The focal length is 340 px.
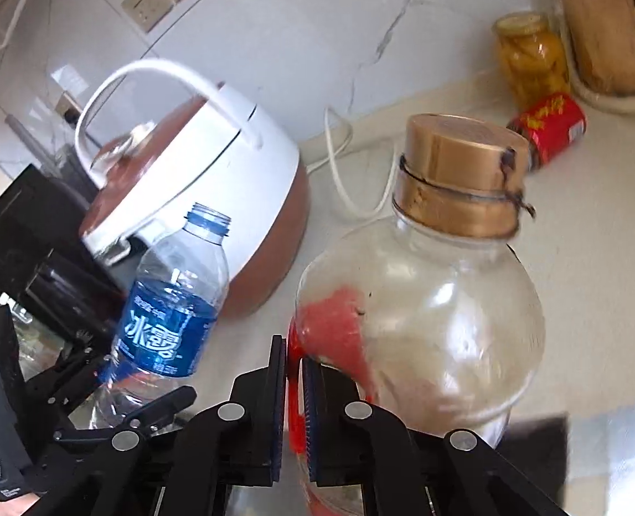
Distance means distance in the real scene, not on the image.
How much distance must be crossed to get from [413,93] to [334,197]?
22.9 cm

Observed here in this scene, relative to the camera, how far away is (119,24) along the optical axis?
1.503ft

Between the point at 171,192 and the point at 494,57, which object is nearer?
the point at 171,192

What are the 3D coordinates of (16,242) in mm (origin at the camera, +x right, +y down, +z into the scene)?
(-615, -34, 498)

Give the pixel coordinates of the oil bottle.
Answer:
(415, 336)

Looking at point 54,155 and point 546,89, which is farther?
point 54,155

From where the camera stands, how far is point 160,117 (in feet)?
2.073

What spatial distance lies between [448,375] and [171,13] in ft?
2.148

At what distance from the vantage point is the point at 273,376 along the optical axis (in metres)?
0.097

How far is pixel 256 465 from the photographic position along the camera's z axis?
0.066 meters

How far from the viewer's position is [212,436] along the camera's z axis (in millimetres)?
68

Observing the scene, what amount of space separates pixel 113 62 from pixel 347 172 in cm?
54.2

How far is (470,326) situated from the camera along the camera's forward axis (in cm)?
9.3

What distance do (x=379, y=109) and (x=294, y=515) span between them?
0.589 m

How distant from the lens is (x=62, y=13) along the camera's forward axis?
42.1cm

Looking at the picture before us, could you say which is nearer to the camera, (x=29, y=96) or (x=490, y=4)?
(x=490, y=4)

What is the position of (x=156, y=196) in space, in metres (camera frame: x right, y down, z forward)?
(-0.160, -0.062, 0.311)

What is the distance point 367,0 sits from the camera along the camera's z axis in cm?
40.1
